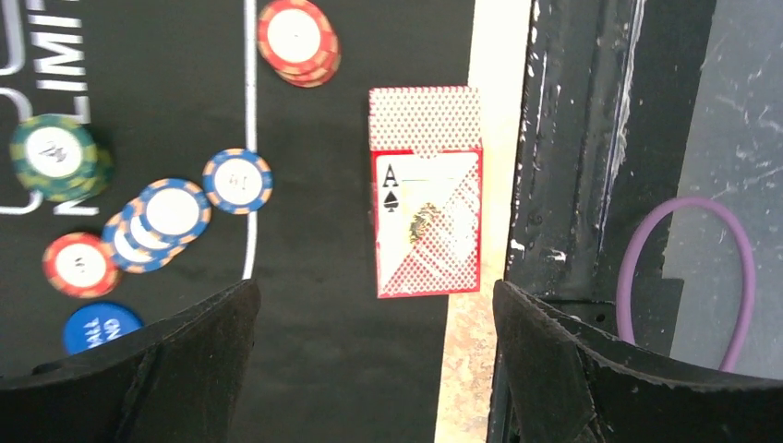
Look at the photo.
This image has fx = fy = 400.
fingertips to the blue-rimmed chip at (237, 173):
13.8 centimeters
